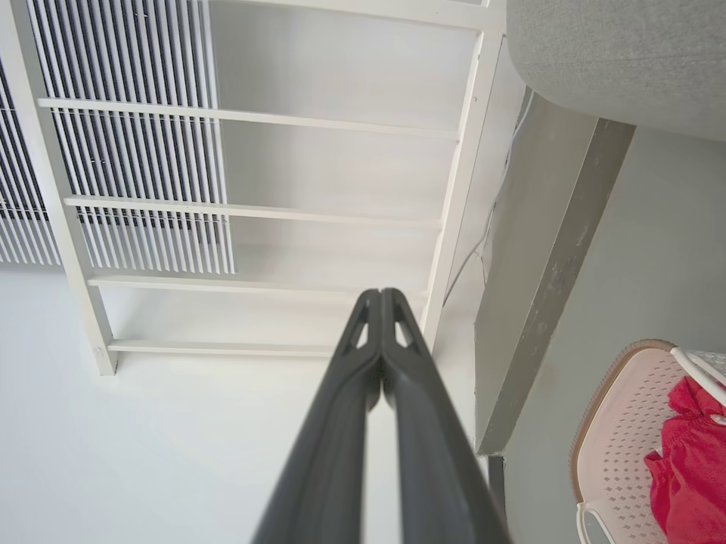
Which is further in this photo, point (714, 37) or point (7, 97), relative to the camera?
point (7, 97)

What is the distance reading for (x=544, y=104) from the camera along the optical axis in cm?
75.4

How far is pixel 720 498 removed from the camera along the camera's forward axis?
1.134ft

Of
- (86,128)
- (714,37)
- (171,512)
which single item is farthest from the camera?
(171,512)

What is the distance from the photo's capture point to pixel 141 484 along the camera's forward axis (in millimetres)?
898

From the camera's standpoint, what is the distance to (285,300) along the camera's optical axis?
1064mm

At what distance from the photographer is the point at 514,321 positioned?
2.779 feet

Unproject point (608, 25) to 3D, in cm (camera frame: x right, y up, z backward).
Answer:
(17.8, 17.9, -25.5)

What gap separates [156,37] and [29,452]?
3.329 ft

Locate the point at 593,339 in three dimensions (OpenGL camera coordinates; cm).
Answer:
(43.2, -12.7, -68.0)

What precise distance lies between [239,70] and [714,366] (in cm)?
101.4

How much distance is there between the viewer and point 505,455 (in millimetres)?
1007

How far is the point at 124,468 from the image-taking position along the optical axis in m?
0.905

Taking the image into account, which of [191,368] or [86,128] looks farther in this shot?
[191,368]

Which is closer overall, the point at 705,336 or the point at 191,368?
the point at 705,336

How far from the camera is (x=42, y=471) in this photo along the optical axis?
885 mm

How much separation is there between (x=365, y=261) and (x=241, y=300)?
1.229 feet

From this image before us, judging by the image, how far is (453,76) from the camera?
0.892 metres

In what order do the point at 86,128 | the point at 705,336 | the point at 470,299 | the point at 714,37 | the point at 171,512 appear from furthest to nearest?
1. the point at 470,299
2. the point at 171,512
3. the point at 86,128
4. the point at 705,336
5. the point at 714,37

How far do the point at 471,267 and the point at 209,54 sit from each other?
0.867m

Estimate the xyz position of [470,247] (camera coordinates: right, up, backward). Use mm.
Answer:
(324, 75, -1101)

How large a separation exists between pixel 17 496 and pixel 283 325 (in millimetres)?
758

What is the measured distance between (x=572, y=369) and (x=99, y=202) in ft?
3.428
